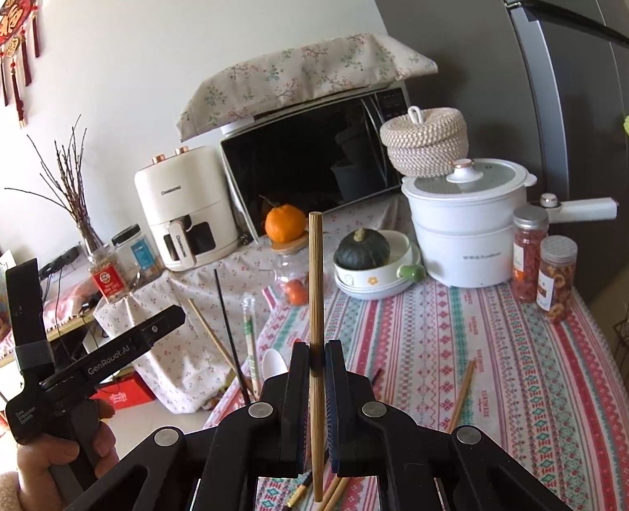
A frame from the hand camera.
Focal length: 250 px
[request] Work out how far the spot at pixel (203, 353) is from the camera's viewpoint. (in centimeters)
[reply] 77.8 centimeters.
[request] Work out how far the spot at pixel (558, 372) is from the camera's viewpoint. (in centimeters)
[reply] 27.4 centimeters.
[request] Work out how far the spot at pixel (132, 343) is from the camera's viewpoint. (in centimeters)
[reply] 16.5 centimeters.
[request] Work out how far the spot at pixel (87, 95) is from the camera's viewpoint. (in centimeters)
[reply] 72.1 centimeters.
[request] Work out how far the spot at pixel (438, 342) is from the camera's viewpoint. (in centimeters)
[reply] 41.6 centimeters.
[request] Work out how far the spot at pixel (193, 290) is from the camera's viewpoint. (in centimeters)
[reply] 75.6 centimeters.
